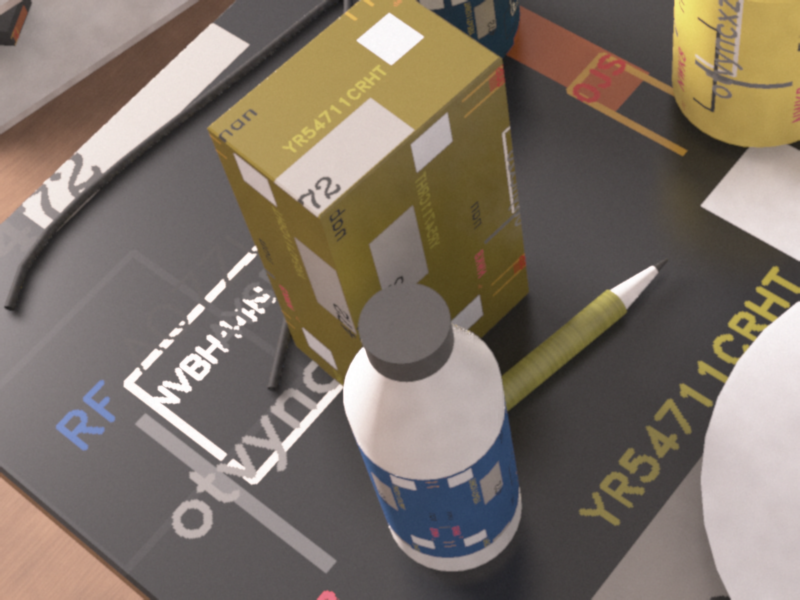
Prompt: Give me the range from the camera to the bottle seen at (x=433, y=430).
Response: 48.8 centimeters.

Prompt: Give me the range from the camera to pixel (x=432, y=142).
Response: 51.1 centimeters.

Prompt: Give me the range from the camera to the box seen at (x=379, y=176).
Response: 49.8 centimeters.

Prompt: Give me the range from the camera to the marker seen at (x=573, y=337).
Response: 62.0 centimeters.

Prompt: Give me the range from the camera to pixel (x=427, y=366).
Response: 46.7 centimeters.

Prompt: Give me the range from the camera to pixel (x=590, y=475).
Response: 60.0 centimeters.

